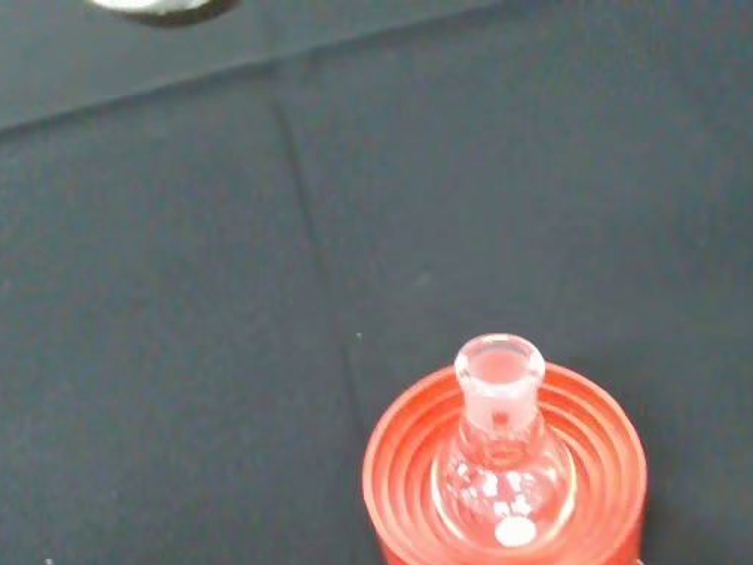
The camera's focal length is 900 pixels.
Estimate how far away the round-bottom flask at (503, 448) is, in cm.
29.7
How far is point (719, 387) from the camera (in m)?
0.372
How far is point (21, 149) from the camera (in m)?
0.535
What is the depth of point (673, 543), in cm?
33.4
